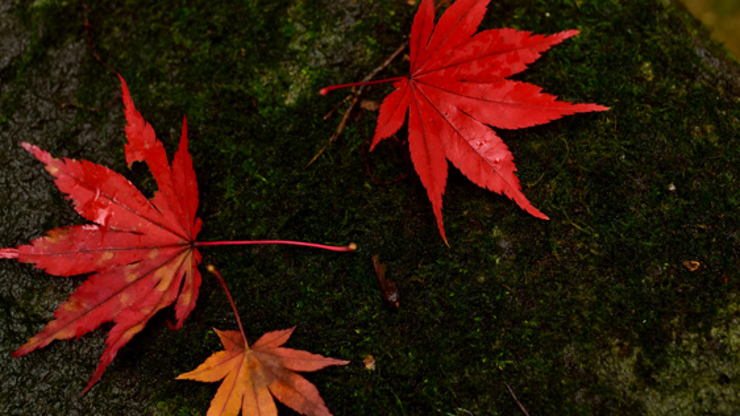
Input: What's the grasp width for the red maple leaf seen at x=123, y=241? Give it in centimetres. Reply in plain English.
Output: For the red maple leaf seen at x=123, y=241, the width is 7 cm.
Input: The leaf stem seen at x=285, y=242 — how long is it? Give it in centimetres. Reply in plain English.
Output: The length of the leaf stem seen at x=285, y=242 is about 4 cm.
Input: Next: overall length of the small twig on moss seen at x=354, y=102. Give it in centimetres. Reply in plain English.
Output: The physical length of the small twig on moss seen at x=354, y=102 comes to roughly 4 cm.
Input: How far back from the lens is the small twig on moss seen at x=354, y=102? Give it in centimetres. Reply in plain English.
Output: Looking through the camera, the small twig on moss seen at x=354, y=102 is about 20 cm away.
